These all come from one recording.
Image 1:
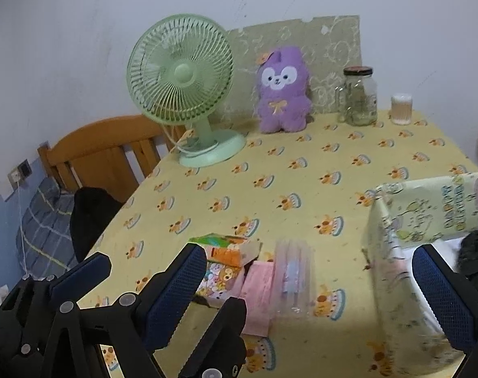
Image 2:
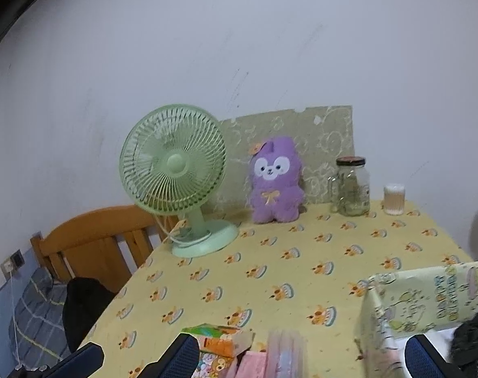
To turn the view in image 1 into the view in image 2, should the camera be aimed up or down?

up

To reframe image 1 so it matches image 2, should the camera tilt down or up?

up

